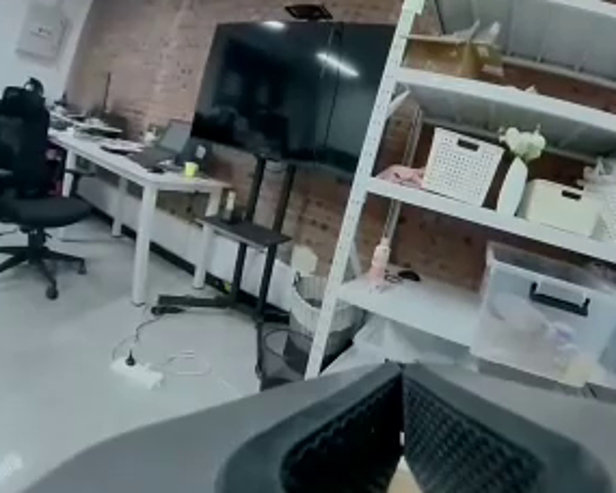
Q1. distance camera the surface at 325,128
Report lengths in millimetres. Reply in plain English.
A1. Measured from the camera, the surface at 325,128 is 1437 millimetres away.

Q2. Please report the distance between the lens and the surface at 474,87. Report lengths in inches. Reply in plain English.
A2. Along the camera's viewing axis, the surface at 474,87 is 35.9 inches out.

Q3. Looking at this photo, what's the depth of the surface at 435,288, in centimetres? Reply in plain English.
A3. The distance between the lens and the surface at 435,288 is 146.9 centimetres.

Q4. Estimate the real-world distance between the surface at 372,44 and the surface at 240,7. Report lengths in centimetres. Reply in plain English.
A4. The actual distance between the surface at 372,44 and the surface at 240,7 is close to 152.5 centimetres.

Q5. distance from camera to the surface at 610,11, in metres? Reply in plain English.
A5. The surface at 610,11 has a depth from the camera of 0.631 metres.

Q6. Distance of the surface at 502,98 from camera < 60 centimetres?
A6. No

